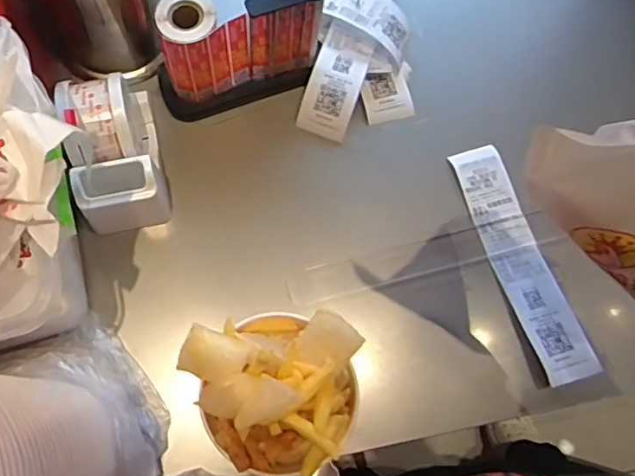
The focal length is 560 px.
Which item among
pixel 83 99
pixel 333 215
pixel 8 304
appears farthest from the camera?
pixel 333 215

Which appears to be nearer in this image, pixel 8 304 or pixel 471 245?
pixel 8 304

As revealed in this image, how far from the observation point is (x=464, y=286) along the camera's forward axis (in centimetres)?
60.8

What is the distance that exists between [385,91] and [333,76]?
0.222 feet

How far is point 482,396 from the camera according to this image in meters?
0.592

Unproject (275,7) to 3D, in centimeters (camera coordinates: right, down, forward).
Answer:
(-3.9, -21.3, 51.1)

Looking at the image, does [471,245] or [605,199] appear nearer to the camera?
[605,199]

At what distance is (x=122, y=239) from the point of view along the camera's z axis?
57.7 centimetres

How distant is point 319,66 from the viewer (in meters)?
0.617

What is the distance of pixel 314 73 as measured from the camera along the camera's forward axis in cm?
61.7

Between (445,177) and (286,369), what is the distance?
12.04 inches

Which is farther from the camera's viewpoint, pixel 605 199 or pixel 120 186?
pixel 120 186

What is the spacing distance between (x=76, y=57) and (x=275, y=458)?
0.485 m

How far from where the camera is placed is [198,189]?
69.4 cm

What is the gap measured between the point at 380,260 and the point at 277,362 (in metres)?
0.229

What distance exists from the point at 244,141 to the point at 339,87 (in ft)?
0.463

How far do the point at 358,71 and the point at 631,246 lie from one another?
370 mm

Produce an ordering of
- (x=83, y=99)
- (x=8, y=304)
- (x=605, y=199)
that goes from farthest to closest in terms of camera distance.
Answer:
(x=83, y=99), (x=8, y=304), (x=605, y=199)

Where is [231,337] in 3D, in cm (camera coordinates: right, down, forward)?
(-7.0, 8.1, 45.4)

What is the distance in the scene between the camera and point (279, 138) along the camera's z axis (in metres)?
0.677

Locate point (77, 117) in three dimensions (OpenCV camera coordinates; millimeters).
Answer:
(-222, -112, 499)

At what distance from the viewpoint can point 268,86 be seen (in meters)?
0.630

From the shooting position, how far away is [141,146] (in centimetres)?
58.8
